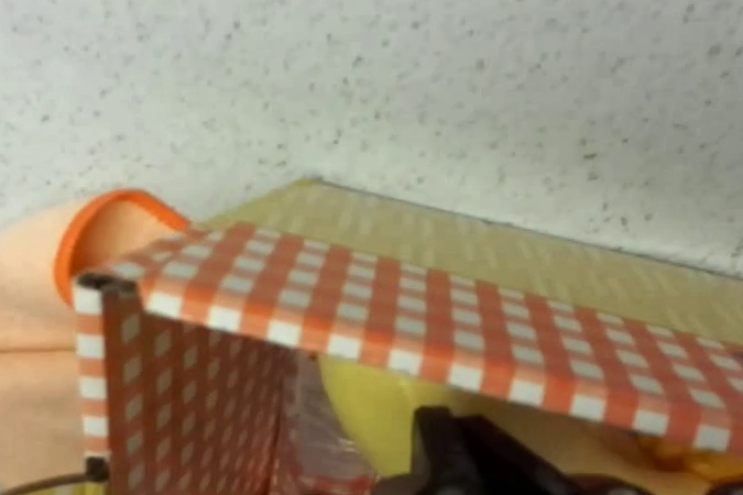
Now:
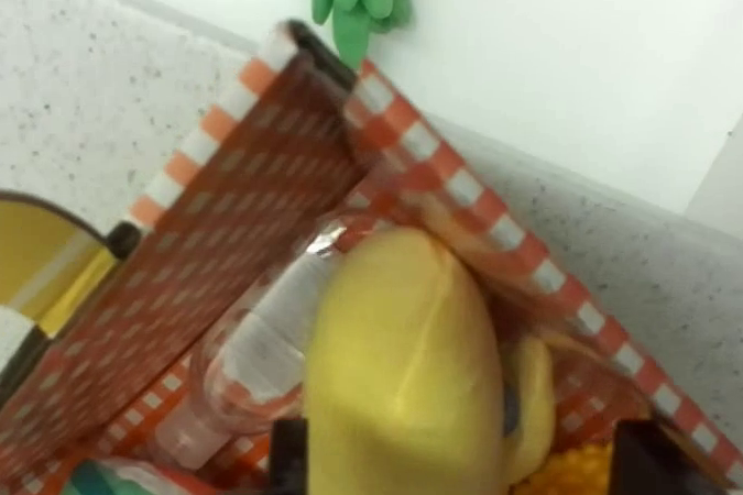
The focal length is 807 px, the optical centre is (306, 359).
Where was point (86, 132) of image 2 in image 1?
out of view
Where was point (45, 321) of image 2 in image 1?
moved
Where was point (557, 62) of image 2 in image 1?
out of view
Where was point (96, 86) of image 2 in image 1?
out of view
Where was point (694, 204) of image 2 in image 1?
out of view
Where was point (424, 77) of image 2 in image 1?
out of view
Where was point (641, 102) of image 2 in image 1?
out of view
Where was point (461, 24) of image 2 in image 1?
out of view
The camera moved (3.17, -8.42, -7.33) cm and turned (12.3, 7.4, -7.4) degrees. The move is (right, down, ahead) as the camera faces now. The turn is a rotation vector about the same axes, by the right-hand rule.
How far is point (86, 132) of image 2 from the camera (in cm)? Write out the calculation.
In image 1: out of view, so can't triangulate
Depth by eye ≈ 24.4 cm
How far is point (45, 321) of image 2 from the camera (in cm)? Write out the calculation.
In image 1: it moved, so can't triangulate
Depth by eye ≈ 14.8 cm
